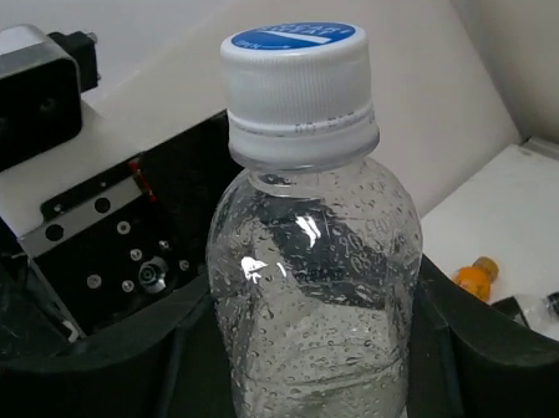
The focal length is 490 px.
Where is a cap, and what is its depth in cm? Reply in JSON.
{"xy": [296, 77], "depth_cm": 8.9}
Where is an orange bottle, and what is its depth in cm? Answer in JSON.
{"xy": [477, 276], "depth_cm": 76.3}
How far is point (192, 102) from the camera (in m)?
0.82
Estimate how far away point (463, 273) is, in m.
0.77
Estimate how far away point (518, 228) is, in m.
0.86
